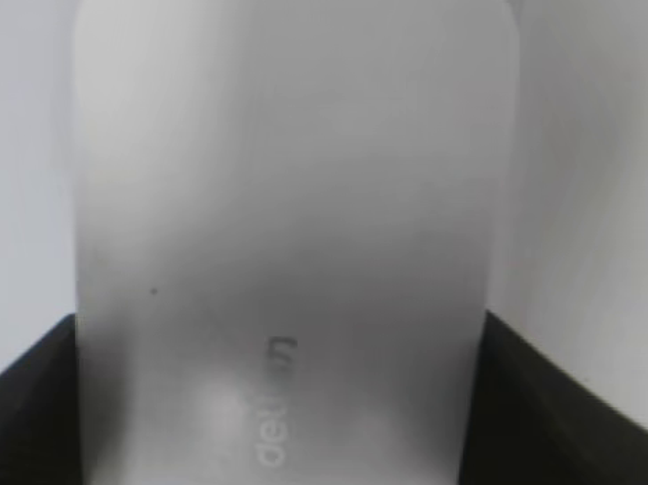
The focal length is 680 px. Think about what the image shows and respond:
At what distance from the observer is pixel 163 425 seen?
102mm

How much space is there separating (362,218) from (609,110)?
126mm

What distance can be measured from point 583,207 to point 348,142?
128mm

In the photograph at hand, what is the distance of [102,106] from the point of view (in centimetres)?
9.1

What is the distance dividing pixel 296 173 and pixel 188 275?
2.1cm

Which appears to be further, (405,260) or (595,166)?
(595,166)

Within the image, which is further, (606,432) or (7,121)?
(7,121)

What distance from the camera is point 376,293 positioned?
0.325 ft

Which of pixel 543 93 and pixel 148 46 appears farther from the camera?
pixel 543 93

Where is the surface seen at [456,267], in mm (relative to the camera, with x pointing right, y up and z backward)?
(19, -4, -100)

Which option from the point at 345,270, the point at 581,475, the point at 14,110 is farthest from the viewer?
the point at 14,110

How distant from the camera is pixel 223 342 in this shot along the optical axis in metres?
0.098

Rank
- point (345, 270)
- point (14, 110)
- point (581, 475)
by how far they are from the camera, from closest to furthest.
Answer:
1. point (581, 475)
2. point (345, 270)
3. point (14, 110)

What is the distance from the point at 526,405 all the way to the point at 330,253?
0.032 meters

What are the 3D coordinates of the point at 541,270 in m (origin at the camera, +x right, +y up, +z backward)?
(0.063, -0.008, -0.205)

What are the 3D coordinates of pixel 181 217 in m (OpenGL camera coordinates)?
(-0.020, 0.003, -0.094)

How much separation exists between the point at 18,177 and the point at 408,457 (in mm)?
137

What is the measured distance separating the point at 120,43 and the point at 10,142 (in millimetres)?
114

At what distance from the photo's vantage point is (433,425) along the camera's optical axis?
107mm

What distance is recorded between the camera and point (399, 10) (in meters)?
0.091

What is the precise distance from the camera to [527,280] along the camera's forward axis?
0.206m

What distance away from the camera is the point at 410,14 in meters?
0.091

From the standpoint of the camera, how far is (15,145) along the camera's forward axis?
0.610ft
